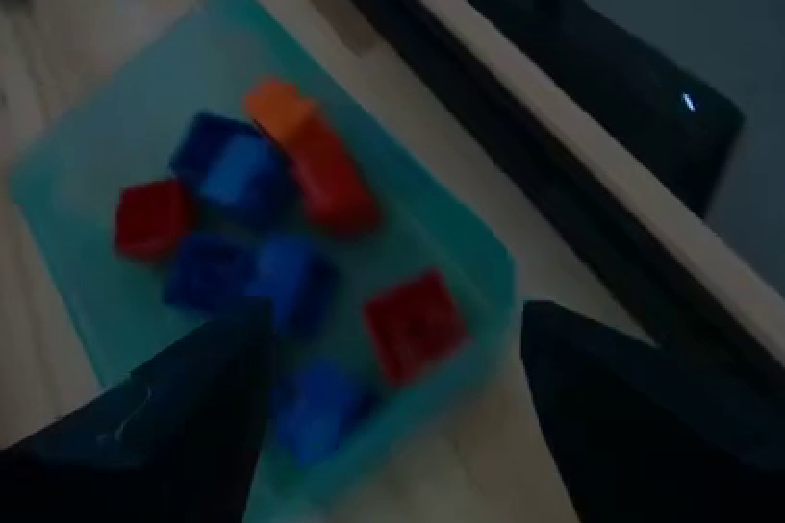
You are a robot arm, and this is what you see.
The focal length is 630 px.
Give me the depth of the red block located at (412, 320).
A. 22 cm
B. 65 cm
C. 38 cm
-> A
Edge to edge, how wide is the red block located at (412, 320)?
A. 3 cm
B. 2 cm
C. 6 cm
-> A
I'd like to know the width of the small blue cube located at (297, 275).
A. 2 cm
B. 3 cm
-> B
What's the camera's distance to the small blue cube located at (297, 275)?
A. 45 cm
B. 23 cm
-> B
